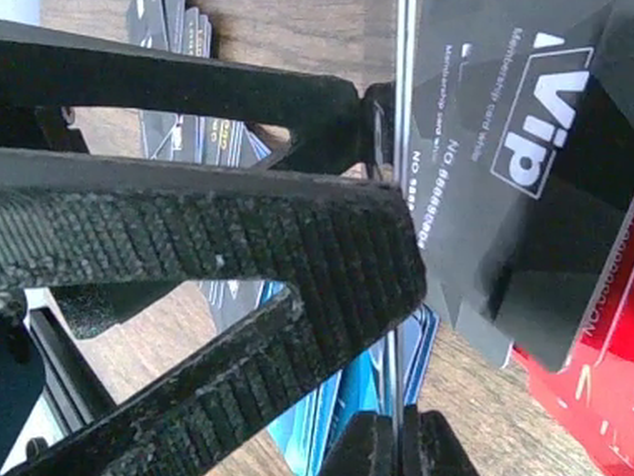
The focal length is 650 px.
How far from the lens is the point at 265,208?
0.067 metres

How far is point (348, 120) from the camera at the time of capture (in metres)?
0.124

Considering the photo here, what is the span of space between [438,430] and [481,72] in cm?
8.7

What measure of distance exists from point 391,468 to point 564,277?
0.205ft

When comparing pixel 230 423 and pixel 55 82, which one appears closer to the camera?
pixel 230 423

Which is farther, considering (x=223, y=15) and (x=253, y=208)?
(x=223, y=15)

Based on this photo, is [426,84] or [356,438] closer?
[356,438]

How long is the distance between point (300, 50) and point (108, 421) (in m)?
0.161

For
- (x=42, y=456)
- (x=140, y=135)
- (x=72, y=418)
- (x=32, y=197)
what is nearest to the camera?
(x=32, y=197)

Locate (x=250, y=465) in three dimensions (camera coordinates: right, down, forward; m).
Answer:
(-0.027, 0.093, 0.273)

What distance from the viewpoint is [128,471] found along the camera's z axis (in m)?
0.073

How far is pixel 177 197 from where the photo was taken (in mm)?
64

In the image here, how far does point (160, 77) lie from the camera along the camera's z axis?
0.392 feet

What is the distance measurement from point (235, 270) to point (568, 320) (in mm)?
79

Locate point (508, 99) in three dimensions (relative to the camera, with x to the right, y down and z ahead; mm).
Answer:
(41, -30, 133)

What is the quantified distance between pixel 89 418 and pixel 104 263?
1.506 ft

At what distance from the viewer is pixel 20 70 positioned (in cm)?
12.1

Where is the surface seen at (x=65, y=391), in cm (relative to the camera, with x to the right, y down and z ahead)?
(-19.8, 12.2, 54.0)

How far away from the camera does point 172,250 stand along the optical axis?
6.5 cm

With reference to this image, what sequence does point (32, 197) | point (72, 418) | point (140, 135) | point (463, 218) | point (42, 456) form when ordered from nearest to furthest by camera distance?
point (32, 197)
point (42, 456)
point (463, 218)
point (140, 135)
point (72, 418)

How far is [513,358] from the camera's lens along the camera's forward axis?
150mm

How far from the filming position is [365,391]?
0.193 meters

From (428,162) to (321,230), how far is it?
0.099 metres
